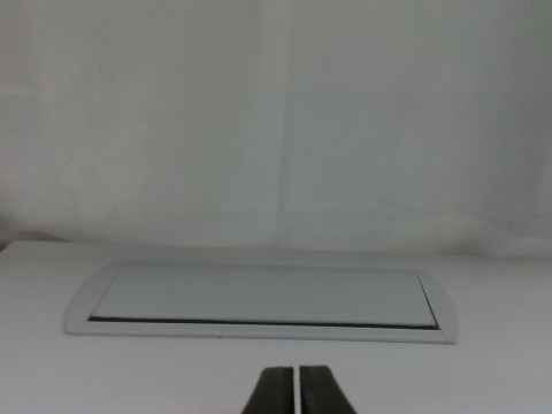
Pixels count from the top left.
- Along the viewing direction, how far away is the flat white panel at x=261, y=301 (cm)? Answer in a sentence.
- The flat white panel at x=261, y=301 sits about 47.8 centimetres away.
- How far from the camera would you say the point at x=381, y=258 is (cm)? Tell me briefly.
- Around 56.0 centimetres.
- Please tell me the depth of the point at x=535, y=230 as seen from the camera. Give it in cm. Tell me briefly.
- 55.3 centimetres or so.
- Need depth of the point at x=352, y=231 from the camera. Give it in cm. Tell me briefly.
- Estimated at 56.8 centimetres.
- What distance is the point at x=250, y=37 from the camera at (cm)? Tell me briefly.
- Somewhere near 48.4 centimetres.
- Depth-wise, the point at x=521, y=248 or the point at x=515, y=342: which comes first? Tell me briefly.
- The point at x=515, y=342, it seems.
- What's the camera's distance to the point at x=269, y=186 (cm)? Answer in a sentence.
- It's roughly 55.1 centimetres from the lens.
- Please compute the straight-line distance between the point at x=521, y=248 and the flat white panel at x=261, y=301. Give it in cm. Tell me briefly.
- Roughly 30.1 centimetres.
